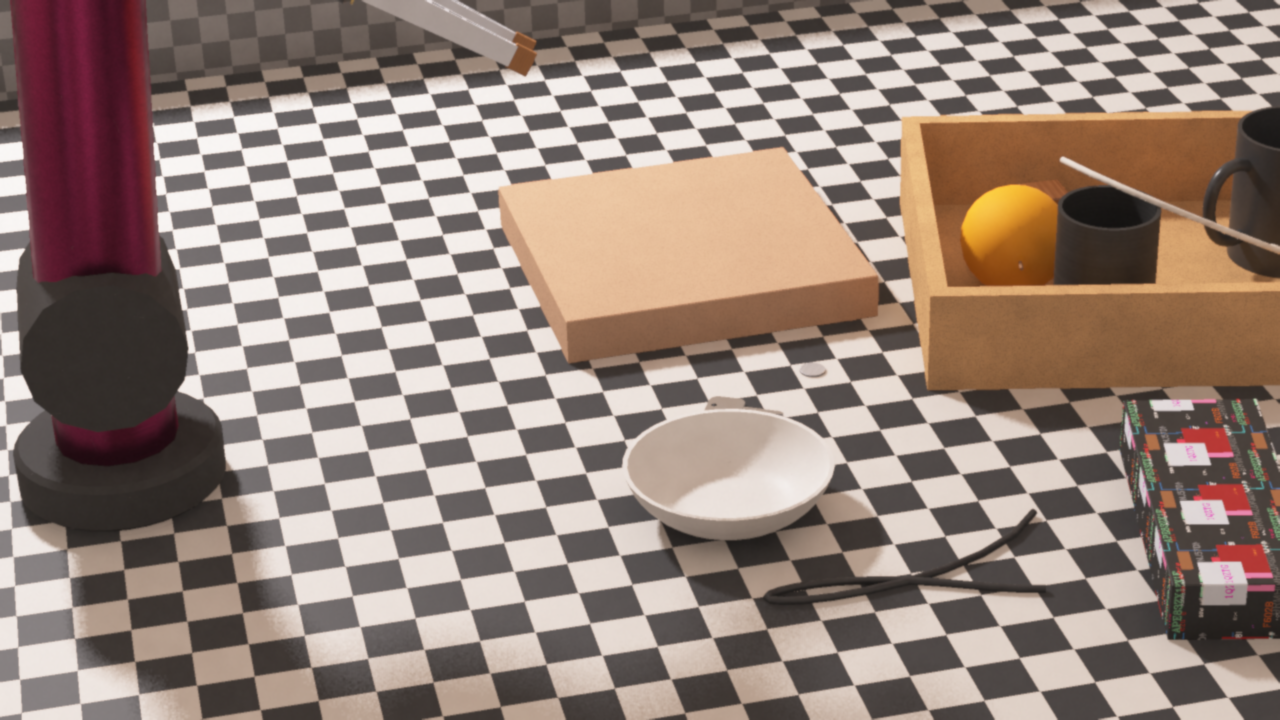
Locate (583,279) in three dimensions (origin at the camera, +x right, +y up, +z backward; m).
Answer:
(-0.042, 0.059, -1.976)

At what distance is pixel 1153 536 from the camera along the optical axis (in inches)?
65.75

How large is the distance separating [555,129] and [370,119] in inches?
6.44

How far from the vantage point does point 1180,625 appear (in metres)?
1.616

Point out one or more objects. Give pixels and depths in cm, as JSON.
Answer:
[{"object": "coin", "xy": [812, 370], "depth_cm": 191.5}]

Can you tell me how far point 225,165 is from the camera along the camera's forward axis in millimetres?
2246

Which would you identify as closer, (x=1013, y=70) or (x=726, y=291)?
(x=726, y=291)

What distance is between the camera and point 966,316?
1.861 m

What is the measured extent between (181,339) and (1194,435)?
0.657 metres

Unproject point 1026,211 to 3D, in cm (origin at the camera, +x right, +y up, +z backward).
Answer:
(28.2, 10.8, -195.9)

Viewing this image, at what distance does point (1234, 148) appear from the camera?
210.8 cm

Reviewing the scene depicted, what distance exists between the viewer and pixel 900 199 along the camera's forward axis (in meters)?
2.143

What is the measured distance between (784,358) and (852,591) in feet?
1.003

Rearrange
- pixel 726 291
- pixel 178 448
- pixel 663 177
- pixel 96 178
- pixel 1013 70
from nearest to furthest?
1. pixel 96 178
2. pixel 178 448
3. pixel 726 291
4. pixel 663 177
5. pixel 1013 70

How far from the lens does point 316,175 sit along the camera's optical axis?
222.4 centimetres

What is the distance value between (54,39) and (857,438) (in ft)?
1.967

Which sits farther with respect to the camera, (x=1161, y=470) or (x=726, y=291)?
(x=726, y=291)

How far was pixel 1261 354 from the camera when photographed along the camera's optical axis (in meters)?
1.871
